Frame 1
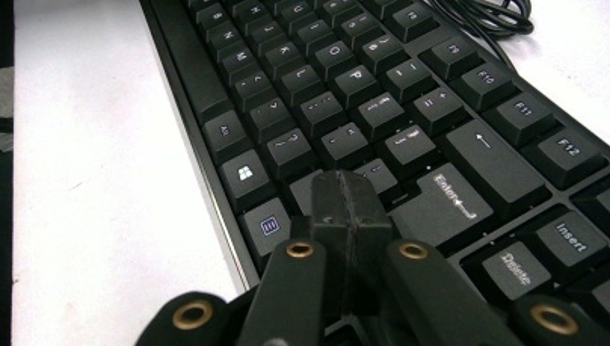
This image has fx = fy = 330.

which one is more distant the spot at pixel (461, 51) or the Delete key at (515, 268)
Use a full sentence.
Measured from the camera, the farther of the spot at pixel (461, 51) and the Delete key at (515, 268) is the spot at pixel (461, 51).
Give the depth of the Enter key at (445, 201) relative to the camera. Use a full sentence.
The camera sees the Enter key at (445, 201) at a depth of 10.6 cm.
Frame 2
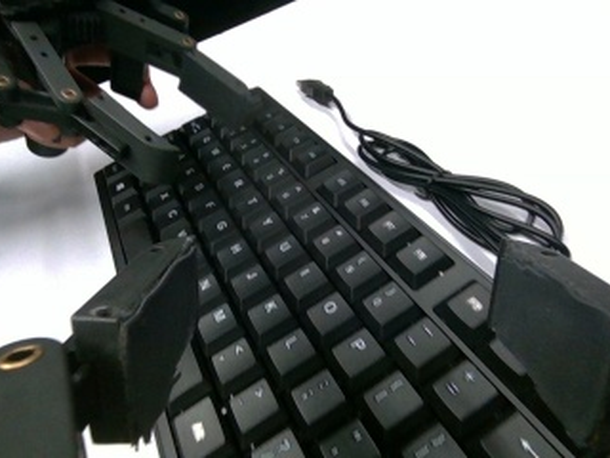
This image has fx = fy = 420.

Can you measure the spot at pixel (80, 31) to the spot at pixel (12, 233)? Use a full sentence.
Going straight from the spot at pixel (80, 31) to the spot at pixel (12, 233) covers 14.7 cm.
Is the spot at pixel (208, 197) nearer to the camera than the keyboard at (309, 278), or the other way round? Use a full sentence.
For the keyboard at (309, 278) versus the spot at pixel (208, 197), closer to the camera is the keyboard at (309, 278).
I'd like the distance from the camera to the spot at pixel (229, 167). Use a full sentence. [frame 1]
Looking through the camera, the spot at pixel (229, 167) is about 12.7 cm away.
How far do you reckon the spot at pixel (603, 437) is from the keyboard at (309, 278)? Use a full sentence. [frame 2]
In the real scene, the spot at pixel (603, 437) and the keyboard at (309, 278) are separated by 11.1 cm, point to point.
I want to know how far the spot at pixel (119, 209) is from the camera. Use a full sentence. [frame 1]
The distance between the lens and the spot at pixel (119, 209) is 14.7 cm.
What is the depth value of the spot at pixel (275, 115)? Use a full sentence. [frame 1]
From the lens, the spot at pixel (275, 115) is about 13.5 cm away.
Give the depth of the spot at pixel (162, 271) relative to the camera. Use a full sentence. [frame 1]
From where the picture was taken, the spot at pixel (162, 271) is about 12.9 cm away.
